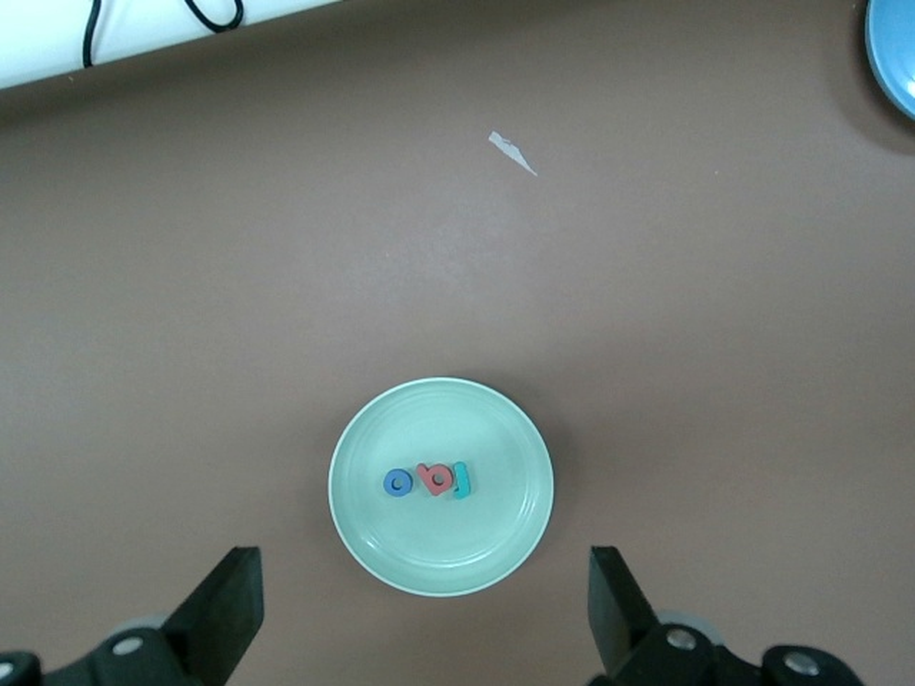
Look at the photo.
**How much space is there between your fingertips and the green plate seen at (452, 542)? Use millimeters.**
368 millimeters

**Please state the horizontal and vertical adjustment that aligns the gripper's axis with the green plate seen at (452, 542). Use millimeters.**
1 millimeter right, 147 millimeters down

